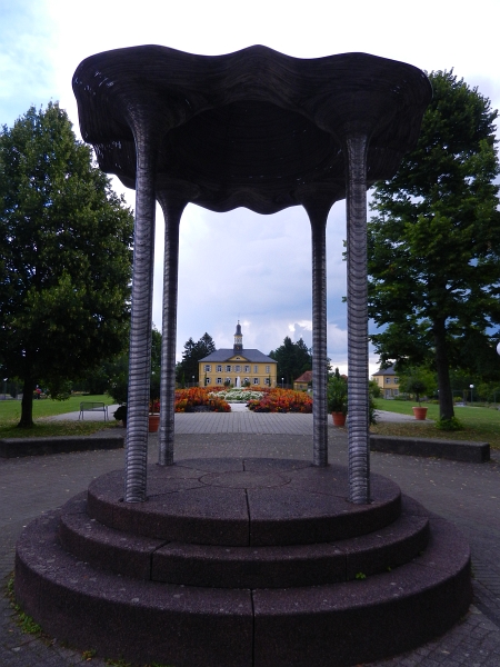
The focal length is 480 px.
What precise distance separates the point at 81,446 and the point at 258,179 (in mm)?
8947

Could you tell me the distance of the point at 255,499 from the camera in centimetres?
471

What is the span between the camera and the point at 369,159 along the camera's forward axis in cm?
700

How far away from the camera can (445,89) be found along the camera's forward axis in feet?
59.3

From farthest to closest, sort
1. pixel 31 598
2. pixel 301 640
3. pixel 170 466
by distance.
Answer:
pixel 170 466 → pixel 31 598 → pixel 301 640

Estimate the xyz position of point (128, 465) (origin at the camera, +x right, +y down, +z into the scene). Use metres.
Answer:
(-1.22, 1.32, 4.82)

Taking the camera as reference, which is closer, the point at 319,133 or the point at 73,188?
the point at 319,133

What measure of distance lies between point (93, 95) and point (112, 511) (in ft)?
14.8

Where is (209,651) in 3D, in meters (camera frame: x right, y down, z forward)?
(-0.27, 2.11, 3.19)

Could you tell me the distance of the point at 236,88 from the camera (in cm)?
511

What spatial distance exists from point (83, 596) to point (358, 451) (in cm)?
279

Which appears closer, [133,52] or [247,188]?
[133,52]

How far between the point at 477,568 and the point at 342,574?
2187 millimetres

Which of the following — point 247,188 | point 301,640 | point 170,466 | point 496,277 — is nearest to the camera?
point 301,640

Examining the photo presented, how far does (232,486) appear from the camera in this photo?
5.35 m

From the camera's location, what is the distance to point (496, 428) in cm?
1936

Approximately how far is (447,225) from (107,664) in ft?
52.1

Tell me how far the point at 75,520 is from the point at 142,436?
1.00 meters

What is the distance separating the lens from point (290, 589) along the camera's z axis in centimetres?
363

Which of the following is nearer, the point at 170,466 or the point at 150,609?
the point at 150,609

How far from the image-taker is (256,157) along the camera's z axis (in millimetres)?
7746

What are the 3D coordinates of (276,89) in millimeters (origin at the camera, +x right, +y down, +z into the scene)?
(278, -2601, 5145)

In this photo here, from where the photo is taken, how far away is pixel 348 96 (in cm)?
512
